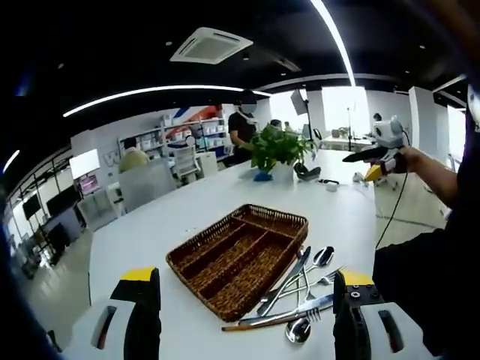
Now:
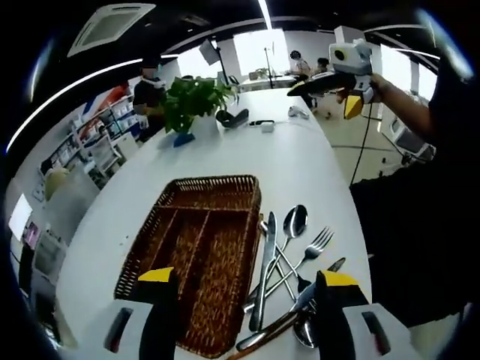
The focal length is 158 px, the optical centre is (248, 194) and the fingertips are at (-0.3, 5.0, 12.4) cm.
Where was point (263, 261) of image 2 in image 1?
[289, 274]
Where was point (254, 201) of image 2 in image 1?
[300, 234]
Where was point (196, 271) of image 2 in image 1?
[241, 264]
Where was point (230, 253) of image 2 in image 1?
[270, 262]
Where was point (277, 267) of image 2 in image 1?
[298, 281]
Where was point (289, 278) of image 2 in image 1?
[302, 290]
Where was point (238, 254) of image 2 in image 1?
[274, 263]
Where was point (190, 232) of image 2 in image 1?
[248, 241]
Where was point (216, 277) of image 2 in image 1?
[253, 272]
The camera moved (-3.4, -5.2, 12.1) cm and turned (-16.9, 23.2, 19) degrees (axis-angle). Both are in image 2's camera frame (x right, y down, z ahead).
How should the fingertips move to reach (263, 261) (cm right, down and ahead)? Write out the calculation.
In image 1: (289, 274)
Lens distortion: too large to triangulate
Depth ≈ 25.4 cm
Right of the camera ≈ 2.5 cm
Down from the camera ≈ 11.5 cm
Offset = (right, down, depth) − fingertips = (2.5, 11.5, 25.4) − (-0.3, 5.0, 12.4) = (2.8, 6.5, 13.0) cm
Between the fingers? no
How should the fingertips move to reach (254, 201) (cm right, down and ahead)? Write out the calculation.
In image 1: (300, 234)
Lens distortion: small
Corrected for the turn = (300, 234) rotated by (16.9, -23.2, -19) degrees = (236, 179)
Parallax in y = 179 − 201 = -22 px
Pixels from centre = 179 − 194 = -15 px
Depth = (focal length × move down − pixels from centre × move ahead) / parallax = (158 × (-5.2) − (-15) × 12.1) / (-22) = (-821.6 − (-181.5)) / (-22) = -640.1 / (-22) = 29.1 cm
Right of the camera = (x − centre x) × depth / focal length = (254 − 248) × 29.1 / 158 = 1.1 cm
Down from the camera = (y − centre y) × depth / focal length = (201 − 194) × 29.1 / 158 = 1.3 cm
Offset = (right, down, depth) − fingertips = (1.1, 1.3, 29.1) − (-0.3, 5.0, 12.4) = (1.4, -3.7, 16.7) cm
Between the fingers? no
